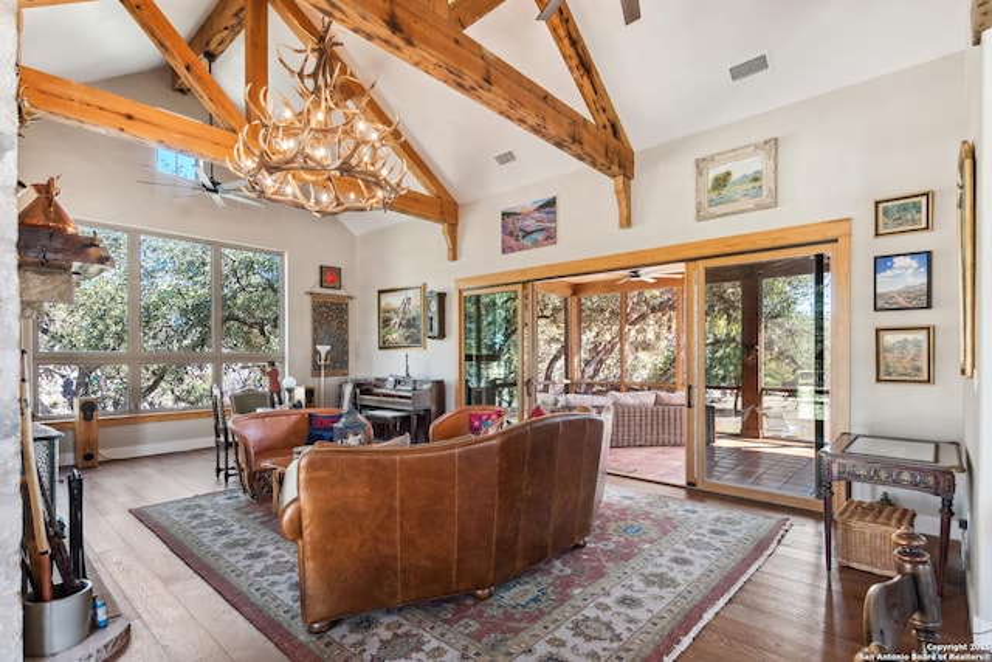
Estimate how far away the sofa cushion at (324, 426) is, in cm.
481.6
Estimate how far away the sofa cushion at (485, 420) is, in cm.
454.7
